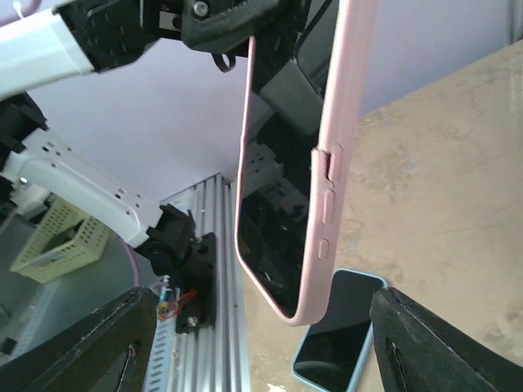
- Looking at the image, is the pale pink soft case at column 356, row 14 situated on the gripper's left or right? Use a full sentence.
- For alignment with the pale pink soft case at column 356, row 14, the direction of travel is right.
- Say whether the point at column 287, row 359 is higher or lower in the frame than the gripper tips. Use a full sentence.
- In the frame, the point at column 287, row 359 appears lower than the gripper tips.
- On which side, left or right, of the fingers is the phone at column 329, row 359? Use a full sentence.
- The lateral correction needed for the phone at column 329, row 359 is to the right.
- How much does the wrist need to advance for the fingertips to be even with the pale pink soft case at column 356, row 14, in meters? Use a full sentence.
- The approach-axis offset between the TCP and the pale pink soft case at column 356, row 14 is 0.030 m.
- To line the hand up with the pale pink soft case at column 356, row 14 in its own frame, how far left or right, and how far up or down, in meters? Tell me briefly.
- Go 0.025 m right and 0.078 m up.
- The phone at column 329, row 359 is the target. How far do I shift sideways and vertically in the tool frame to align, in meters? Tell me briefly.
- It's 0.075 m right and 0.257 m down.
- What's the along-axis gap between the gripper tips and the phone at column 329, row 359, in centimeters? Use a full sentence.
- Moving straight along its axis, the tool tip reaches the level of the phone at column 329, row 359 after 17.2 cm.
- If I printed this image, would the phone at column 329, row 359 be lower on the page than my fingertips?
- Yes.
